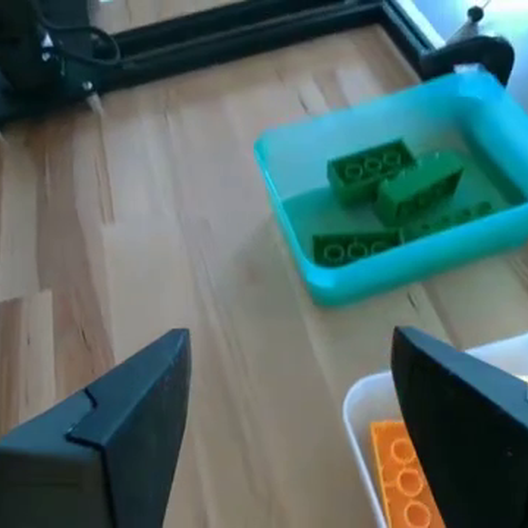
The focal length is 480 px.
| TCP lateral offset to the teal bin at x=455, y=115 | Right: 15.6 cm |
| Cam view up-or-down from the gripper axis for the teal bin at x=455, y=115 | Up |
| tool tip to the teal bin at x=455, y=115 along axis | 31.2 cm |
